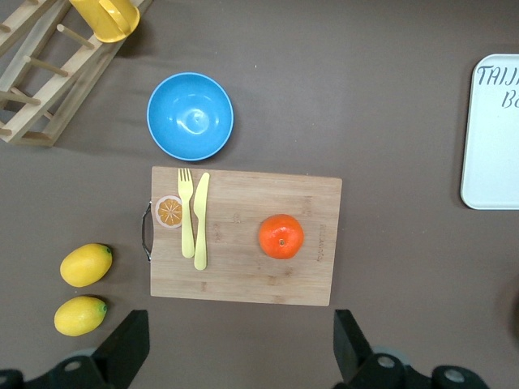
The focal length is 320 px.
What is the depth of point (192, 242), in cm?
55.2
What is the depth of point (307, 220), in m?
0.553
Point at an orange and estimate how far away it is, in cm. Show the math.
Pixel: (281, 234)
Opposite edges: (259, 236), (303, 236)
Apparent span = 303 − 259 = 44 px
Physical span ≈ 7.2 cm
Distance from the camera = focal length × physical span ÷ apparent span = 320 × 7.2 ÷ 44 = 52.4 cm
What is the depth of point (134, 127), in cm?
53.8
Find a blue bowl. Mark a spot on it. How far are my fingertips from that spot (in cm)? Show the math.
Where the fingertips would meet: at (242, 316), depth ≈ 16.4 cm
Blue bowl: at (190, 109), depth ≈ 52.1 cm
Ahead = object depth − fingertip depth = 52.1 − 16.4 = 35.7 cm
Right of the fingertips ≈ -10.9 cm
Down from the fingertips ≈ -21.0 cm
Distance = √(ahead² + right² + down²) = √(35.7² + (-10.9)² + (-21.0)²) = 42.8 cm
